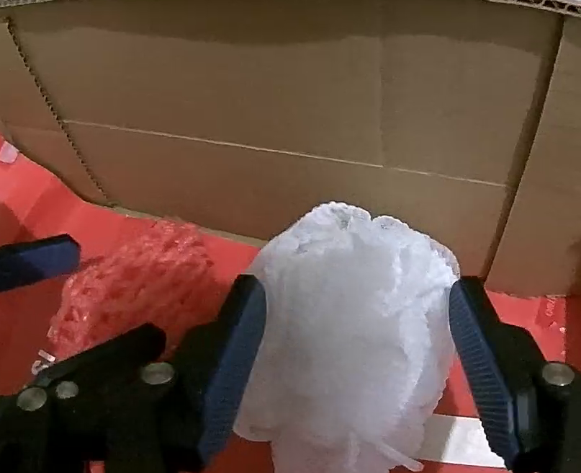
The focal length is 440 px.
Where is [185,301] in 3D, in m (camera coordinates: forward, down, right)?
(0.167, 0.025, -0.041)

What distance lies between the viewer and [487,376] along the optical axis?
0.271ft

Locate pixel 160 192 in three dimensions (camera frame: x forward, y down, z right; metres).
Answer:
(0.215, -0.021, -0.065)

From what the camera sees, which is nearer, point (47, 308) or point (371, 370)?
point (371, 370)

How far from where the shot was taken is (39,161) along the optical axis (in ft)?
0.778

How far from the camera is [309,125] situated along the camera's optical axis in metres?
0.143

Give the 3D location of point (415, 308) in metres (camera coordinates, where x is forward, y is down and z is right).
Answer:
(0.123, 0.021, 0.035)

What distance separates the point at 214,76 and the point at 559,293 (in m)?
0.171

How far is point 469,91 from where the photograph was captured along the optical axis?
4.36 inches

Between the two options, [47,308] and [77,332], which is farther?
[47,308]

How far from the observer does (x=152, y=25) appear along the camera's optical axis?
12.8 cm

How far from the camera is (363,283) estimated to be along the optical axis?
0.413ft

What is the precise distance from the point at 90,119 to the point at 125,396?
14.9 centimetres

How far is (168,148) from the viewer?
0.182 m

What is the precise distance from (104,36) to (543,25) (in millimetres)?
142

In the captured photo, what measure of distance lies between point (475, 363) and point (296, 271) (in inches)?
2.32

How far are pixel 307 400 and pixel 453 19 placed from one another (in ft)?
0.364

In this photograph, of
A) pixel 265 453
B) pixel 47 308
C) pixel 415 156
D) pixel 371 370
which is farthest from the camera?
pixel 47 308

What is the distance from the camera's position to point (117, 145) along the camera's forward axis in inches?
7.61

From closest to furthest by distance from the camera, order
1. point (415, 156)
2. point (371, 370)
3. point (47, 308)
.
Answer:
point (371, 370)
point (415, 156)
point (47, 308)

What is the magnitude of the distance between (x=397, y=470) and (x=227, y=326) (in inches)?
4.15

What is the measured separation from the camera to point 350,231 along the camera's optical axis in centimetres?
13.4

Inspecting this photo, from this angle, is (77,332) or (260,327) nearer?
(260,327)
